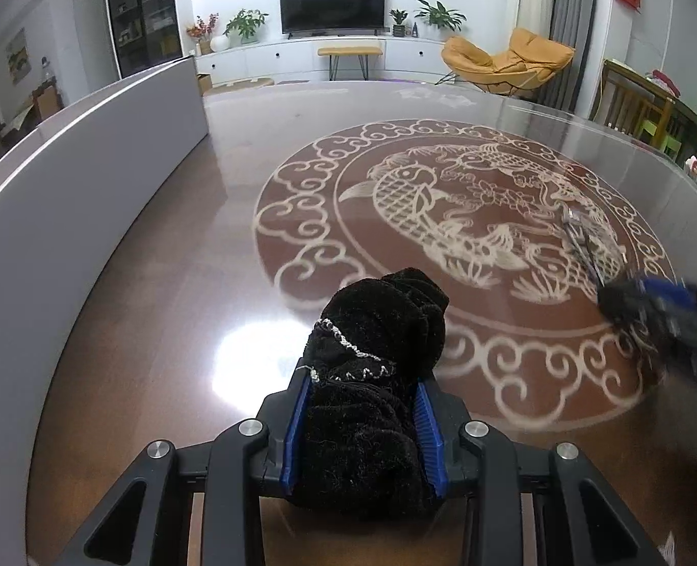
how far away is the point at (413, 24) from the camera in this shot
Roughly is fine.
From the viewpoint of this photo, the point at (413, 24) is 1995mm away.
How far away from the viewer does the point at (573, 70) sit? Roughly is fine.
The point at (573, 70) has a depth from the camera of 1539mm.
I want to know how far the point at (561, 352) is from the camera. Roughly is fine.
The distance from the camera to the point at (561, 352) is 132mm.
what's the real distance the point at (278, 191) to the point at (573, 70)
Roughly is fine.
In the real scene, the point at (278, 191) and the point at (573, 70) are separated by 2758mm, point to point.
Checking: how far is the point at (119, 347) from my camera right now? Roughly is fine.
In camera coordinates, the point at (119, 347) has a depth of 141mm.
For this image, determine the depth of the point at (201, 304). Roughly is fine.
From where the picture was taken, the point at (201, 304) is about 160mm away.
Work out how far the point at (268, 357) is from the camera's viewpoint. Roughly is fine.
The distance from the camera to the point at (268, 357) is 139mm.
